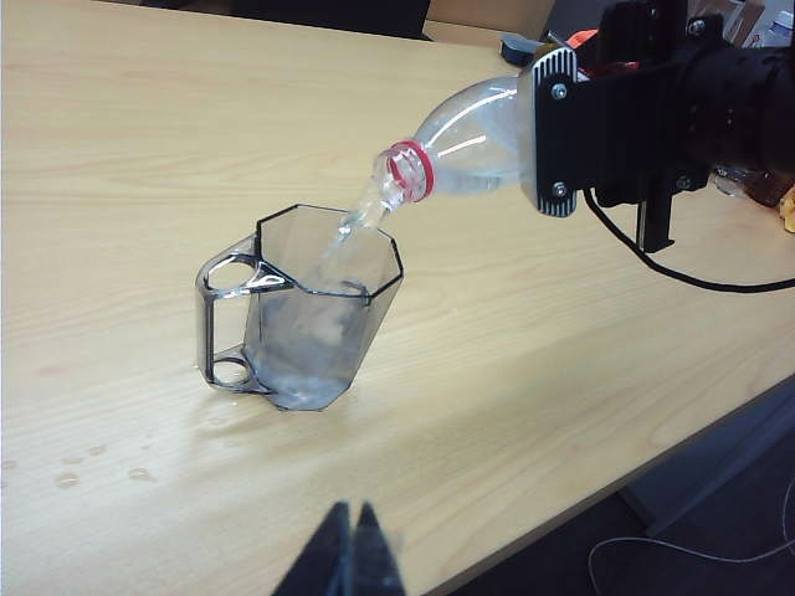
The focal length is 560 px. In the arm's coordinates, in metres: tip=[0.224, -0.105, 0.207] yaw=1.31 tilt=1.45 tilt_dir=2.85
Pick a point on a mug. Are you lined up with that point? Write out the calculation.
Mug: at (304, 317)
Going straight down, the gripper lands: below the picture
Offset right in the picture: about -0.022 m
Offset up in the picture: about 0.171 m
Picture right, in the arm's axes = (cos(yaw), sin(yaw)) = (cos(1.31), sin(1.31)) = (0.258, 0.966)
Picture up, in the arm's axes = (-sin(yaw), cos(yaw)) = (-0.966, 0.258)
Move = offset right * picture right + offset up * picture up = -0.022 * (0.258, 0.966) + 0.171 * (-0.966, 0.258) = (-0.171, 0.023) m
Target = tip + move = (0.224, -0.105) + (-0.171, 0.023) = (0.053, -0.082) m
Distance to move = sqrt((-0.171)^2 + 0.023^2) = 0.173 m
Lined up (within 0.02 m)? 0.173 >= 0.02, so no
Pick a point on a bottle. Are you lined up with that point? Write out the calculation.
Bottle: at (466, 130)
Going straight down, the gripper lands: below the picture
Offset right in the picture: about 0.041 m
Offset up in the picture: about 0.238 m
Picture right, in the arm's axes = (cos(yaw), sin(yaw)) = (cos(1.31), sin(1.31)) = (0.258, 0.966)
Picture up, in the arm's axes = (-sin(yaw), cos(yaw)) = (-0.966, 0.258)
Move = offset right * picture right + offset up * picture up = 0.041 * (0.258, 0.966) + 0.238 * (-0.966, 0.258) = (-0.219, 0.101) m
Target = tip + move = (0.224, -0.105) + (-0.219, 0.101) = (0.005, -0.004) m
Distance to move = sqrt((-0.219)^2 + 0.101^2) = 0.241 m
Lined up (within 0.02 m)? 0.241 >= 0.02, so no
